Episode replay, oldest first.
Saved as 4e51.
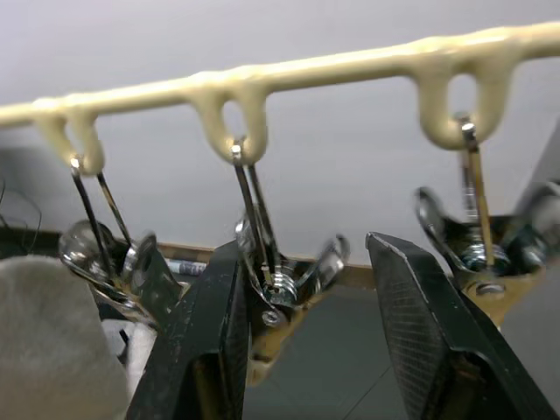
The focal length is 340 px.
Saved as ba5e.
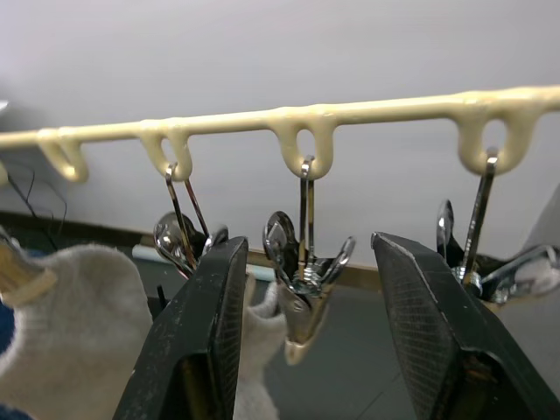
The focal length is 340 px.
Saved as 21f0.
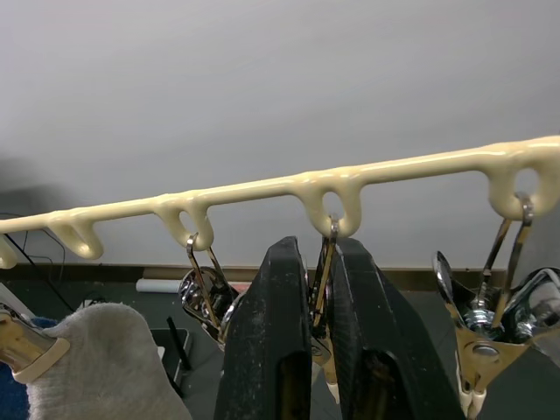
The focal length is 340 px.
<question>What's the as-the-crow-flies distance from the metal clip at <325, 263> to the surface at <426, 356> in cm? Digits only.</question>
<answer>3.7</answer>
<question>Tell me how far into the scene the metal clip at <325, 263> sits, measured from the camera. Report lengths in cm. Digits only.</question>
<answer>9.3</answer>
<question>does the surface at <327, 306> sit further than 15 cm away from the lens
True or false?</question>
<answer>false</answer>
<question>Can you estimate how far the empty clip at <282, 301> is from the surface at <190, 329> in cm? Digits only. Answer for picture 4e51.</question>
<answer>3.8</answer>
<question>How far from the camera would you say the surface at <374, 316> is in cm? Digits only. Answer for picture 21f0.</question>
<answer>6.5</answer>
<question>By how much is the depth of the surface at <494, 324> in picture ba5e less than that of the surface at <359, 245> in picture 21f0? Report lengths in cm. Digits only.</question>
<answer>2.5</answer>
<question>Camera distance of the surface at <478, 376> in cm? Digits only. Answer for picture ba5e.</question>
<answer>5.9</answer>
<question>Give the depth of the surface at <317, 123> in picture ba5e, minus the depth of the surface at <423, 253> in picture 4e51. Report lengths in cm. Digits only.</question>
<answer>4.9</answer>
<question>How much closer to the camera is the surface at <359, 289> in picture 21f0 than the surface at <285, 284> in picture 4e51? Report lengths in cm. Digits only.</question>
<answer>2.6</answer>
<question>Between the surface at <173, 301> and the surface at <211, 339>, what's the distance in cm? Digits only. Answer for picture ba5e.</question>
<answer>1.5</answer>
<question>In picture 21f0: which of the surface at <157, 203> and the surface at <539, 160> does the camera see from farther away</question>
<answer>surface at <157, 203></answer>
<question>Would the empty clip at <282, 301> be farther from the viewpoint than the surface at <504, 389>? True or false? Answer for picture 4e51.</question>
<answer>true</answer>
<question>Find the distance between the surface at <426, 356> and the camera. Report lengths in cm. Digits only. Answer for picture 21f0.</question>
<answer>6.2</answer>
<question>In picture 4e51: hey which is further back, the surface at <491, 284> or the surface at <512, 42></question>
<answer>surface at <491, 284></answer>
